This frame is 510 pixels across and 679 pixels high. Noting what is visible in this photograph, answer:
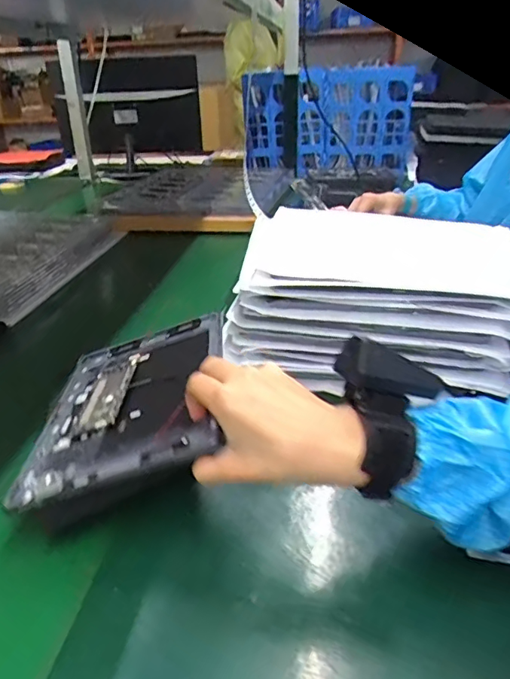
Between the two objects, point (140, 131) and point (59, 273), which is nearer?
point (59, 273)

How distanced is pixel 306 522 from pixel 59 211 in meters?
1.669

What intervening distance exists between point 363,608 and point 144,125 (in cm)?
170.4

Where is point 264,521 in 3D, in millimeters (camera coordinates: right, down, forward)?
(8, 143, 403)

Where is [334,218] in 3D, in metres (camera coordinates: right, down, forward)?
(0.104, -0.158, 0.684)

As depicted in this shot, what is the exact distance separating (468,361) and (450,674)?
30.8 cm

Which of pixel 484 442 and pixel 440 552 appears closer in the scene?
pixel 484 442

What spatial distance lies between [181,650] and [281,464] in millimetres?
127

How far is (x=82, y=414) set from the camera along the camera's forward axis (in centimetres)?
46.1

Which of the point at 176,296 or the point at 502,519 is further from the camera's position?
the point at 176,296

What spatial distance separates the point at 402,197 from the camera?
0.998 meters

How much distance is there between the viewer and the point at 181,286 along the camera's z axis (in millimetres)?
1278

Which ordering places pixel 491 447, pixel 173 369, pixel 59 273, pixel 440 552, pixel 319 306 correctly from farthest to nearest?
pixel 59 273, pixel 319 306, pixel 173 369, pixel 440 552, pixel 491 447

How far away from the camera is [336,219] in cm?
68.4

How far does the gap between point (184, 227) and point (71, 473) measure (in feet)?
2.731

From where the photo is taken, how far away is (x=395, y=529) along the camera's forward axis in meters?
0.387

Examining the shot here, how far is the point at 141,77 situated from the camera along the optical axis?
1606mm

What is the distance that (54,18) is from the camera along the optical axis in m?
1.469

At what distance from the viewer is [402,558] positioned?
1.222 feet

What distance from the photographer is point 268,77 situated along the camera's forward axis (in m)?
1.439

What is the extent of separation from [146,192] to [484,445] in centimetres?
110.6

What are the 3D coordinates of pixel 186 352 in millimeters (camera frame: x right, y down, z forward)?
(-68, 13, 511)

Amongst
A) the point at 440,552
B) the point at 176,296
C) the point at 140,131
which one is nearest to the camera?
the point at 440,552
